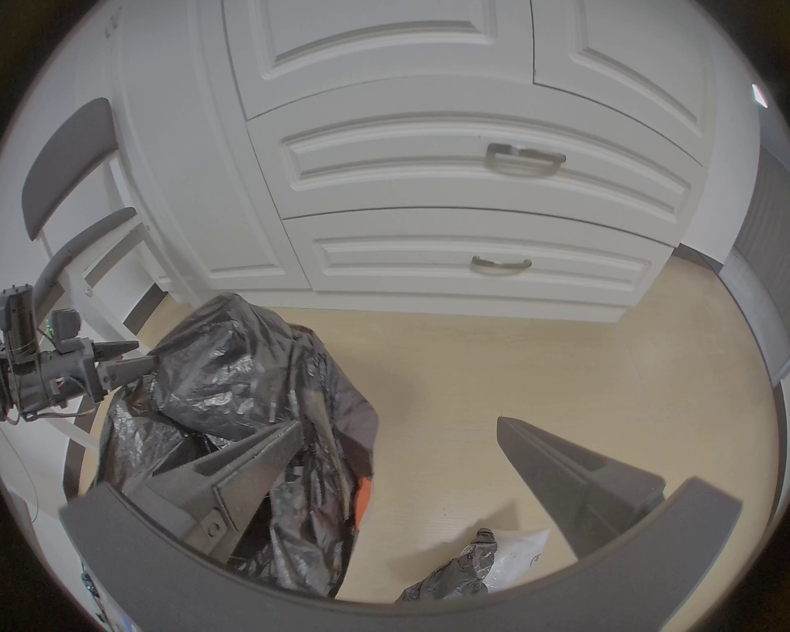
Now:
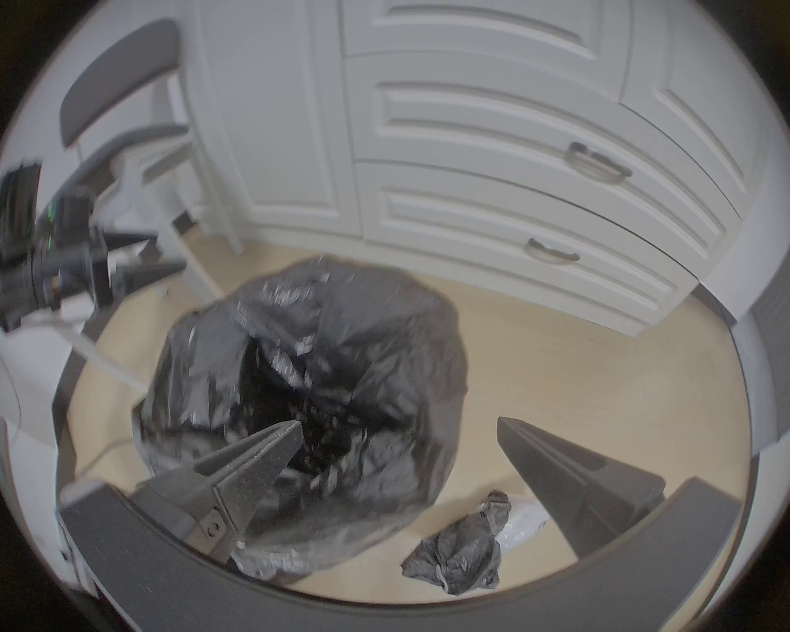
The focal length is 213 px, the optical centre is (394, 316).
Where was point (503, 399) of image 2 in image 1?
[479, 430]
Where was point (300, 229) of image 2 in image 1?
[256, 289]
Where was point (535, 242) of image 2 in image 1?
[480, 260]
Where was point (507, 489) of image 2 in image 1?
[494, 525]
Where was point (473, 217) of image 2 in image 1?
[408, 250]
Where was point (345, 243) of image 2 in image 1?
[299, 296]
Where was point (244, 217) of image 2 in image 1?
[204, 284]
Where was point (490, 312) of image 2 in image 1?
[453, 339]
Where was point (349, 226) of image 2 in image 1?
[296, 281]
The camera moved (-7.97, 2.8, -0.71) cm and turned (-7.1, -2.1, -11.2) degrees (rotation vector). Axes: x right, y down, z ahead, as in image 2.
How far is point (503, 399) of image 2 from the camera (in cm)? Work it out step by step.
In image 1: (479, 430)
Lens distortion: too large to triangulate
Estimated depth ≈ 35.2 cm
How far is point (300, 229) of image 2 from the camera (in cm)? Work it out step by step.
In image 1: (256, 289)
Lens distortion: too large to triangulate
Estimated depth ≈ 52.3 cm
